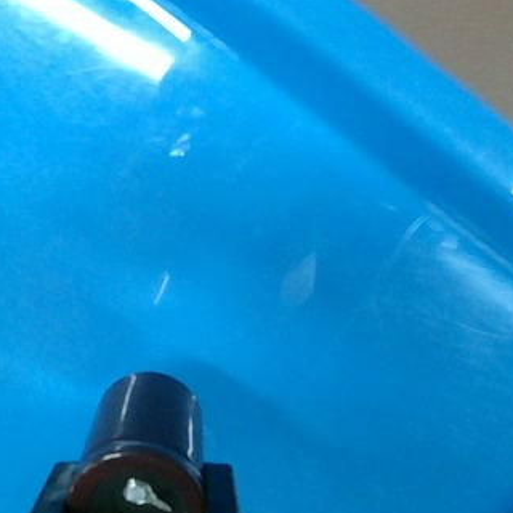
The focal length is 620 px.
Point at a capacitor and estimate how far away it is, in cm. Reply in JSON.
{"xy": [137, 505], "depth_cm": 14.0}
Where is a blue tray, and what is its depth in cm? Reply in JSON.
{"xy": [5, 153], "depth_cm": 18.9}
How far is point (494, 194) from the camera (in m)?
0.160
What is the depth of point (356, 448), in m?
0.210
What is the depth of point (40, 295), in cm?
20.1
